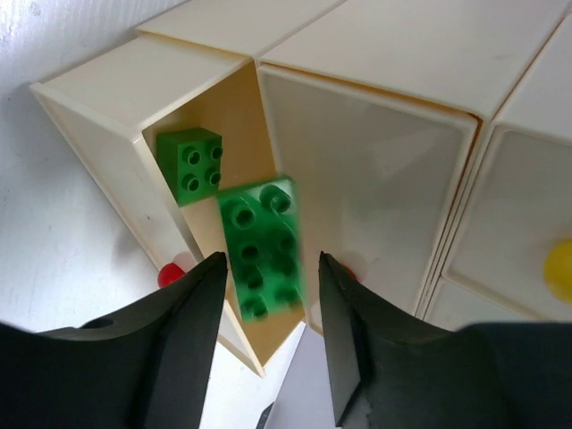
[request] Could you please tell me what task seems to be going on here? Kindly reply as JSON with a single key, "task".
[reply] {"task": "picking up a green toy brick from, or placing it into, an open white drawer"}
[request] The spot at (27,275) is how far from the small brick at (191,164) (meters)?
[reply] 0.100 m
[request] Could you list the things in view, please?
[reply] Two green toy bricks, white drawers, red and yellow knobs, black gripper fingers
[request] Distance between the spot at (179,50) and the spot at (22,201) please
Give it in meters.
[reply] 0.100 m
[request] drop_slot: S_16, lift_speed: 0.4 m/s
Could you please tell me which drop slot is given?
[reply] S_16
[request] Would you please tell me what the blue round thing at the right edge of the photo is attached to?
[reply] The round thing at the right edge is yellow, not blue, and it appears to be on the front of a white drawer.
[request] Measure how far the long brick at (262,247) and the round red knob at (170,273) are from each other. Give it in meters.
[reply] 0.081 m
[request] Which would the camera see as farther away: the spot at (27,275) or the long brick at (262,247)?
[reply] The spot at (27,275)
